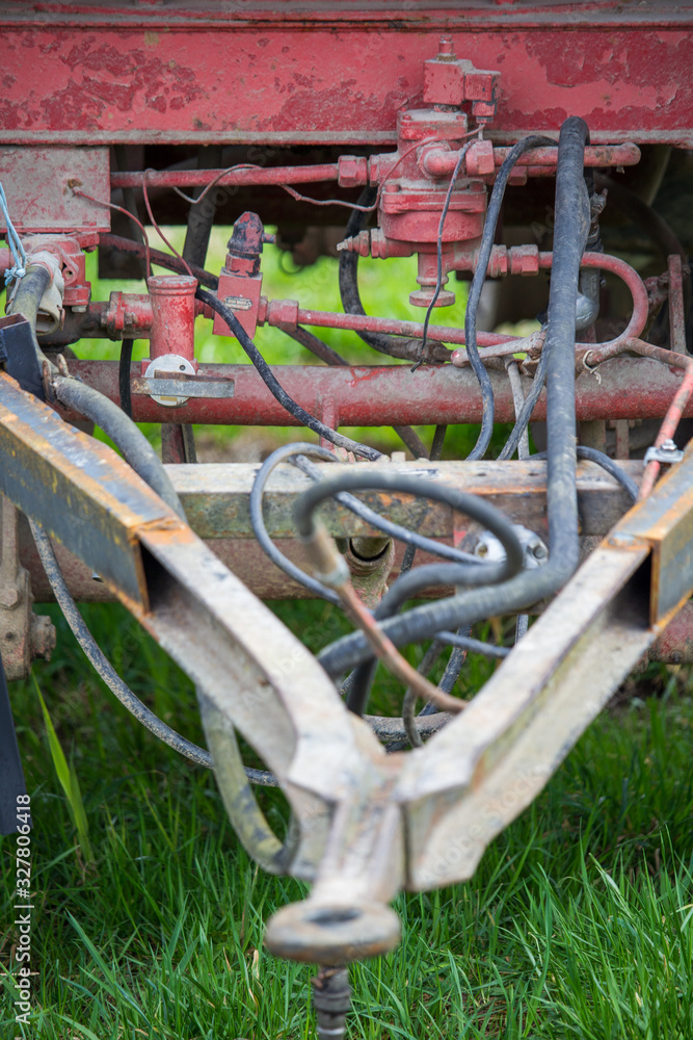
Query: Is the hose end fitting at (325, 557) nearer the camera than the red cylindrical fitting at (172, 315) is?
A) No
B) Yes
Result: B) Yes
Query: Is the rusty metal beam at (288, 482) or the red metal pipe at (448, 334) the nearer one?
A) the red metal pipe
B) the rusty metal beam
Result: B) the rusty metal beam
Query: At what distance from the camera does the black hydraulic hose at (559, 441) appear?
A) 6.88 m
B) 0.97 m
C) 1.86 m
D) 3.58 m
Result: C) 1.86 m
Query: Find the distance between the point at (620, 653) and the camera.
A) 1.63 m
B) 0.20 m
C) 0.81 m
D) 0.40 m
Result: A) 1.63 m
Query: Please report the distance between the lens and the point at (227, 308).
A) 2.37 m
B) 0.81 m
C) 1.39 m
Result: A) 2.37 m
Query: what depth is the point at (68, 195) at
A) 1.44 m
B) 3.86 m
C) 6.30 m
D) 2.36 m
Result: D) 2.36 m
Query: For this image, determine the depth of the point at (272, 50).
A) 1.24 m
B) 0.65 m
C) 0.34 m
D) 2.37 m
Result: D) 2.37 m
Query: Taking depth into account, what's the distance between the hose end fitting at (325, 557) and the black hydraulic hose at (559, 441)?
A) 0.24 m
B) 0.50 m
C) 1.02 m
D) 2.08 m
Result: B) 0.50 m
